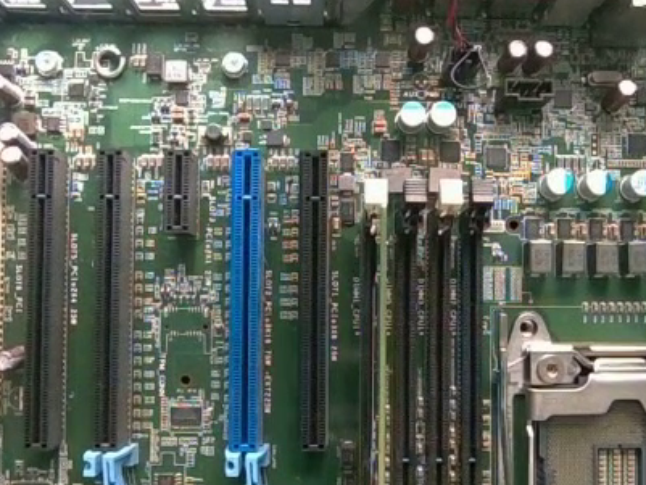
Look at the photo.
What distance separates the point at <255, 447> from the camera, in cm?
~19 cm
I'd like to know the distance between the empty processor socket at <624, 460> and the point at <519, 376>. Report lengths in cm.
~4 cm
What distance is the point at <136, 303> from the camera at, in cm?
~20 cm
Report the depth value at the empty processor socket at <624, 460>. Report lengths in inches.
~7 in
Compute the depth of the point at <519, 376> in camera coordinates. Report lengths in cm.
~19 cm
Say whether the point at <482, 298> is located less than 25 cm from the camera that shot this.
Yes
